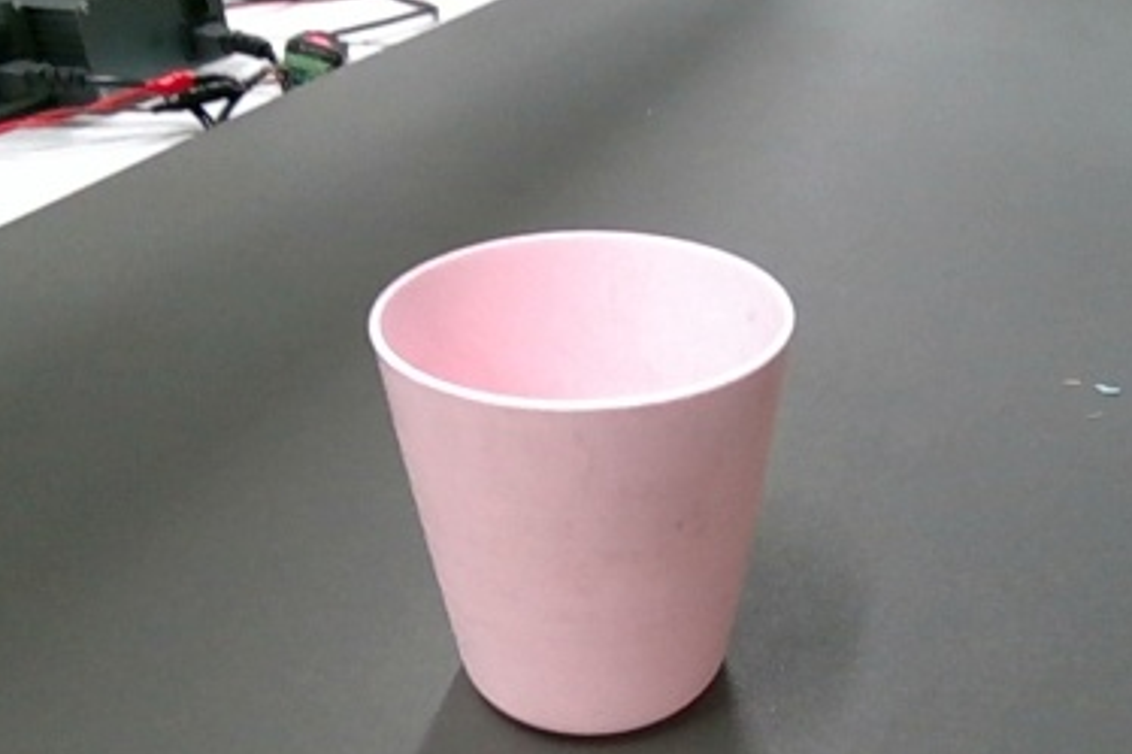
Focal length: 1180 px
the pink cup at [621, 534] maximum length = 4.0 in
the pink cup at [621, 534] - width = 2.5 in
